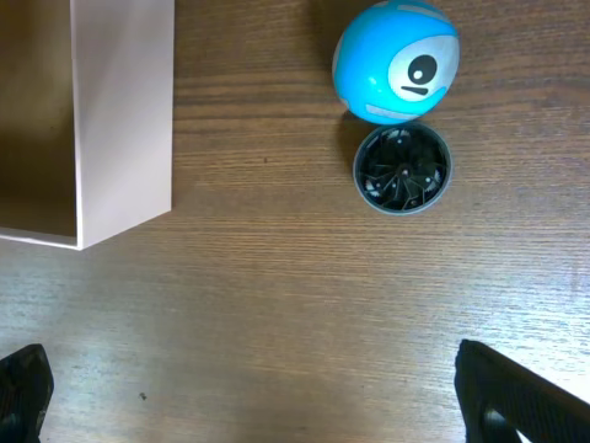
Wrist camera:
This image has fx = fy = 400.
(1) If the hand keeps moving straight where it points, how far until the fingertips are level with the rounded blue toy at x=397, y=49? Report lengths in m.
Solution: 0.12 m
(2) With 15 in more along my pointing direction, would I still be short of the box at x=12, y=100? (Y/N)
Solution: N
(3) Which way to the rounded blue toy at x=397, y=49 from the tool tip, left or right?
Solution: right
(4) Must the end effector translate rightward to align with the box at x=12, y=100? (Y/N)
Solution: N
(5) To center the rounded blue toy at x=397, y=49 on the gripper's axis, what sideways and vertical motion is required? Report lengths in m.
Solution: right by 0.07 m and up by 0.07 m
